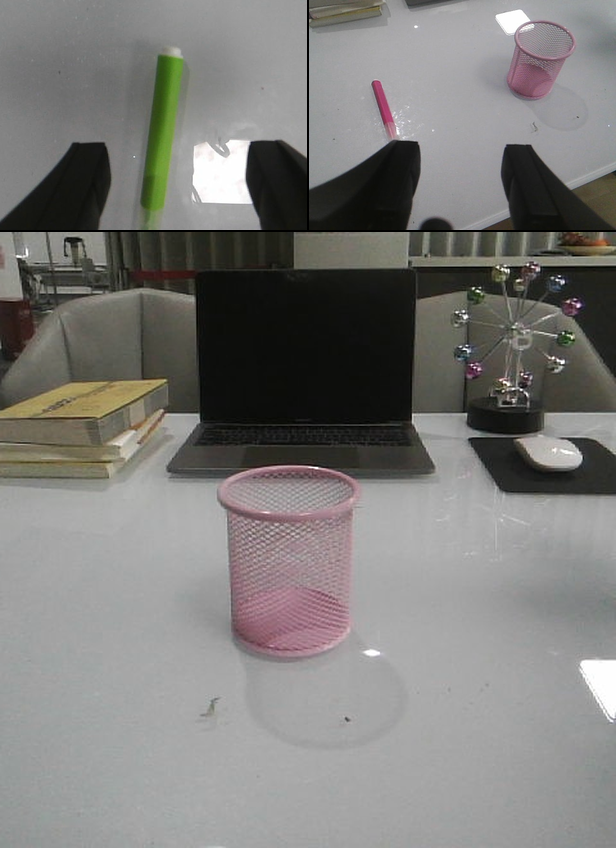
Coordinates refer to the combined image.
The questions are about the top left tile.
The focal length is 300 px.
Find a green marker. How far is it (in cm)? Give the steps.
Location: (164, 139)
Endpoints: (147, 140), (172, 144)
Apparent size = sqrt((172 - 147)^2 + (144 - 140)^2) = 25 px
Actual size ≈ 1.5 cm
Depth = focal length * actual size / apparent size = 300 * 1.5 / 25 = 18.0 cm
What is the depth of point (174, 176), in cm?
20.2
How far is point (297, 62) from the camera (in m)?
0.20
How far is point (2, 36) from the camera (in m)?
0.20
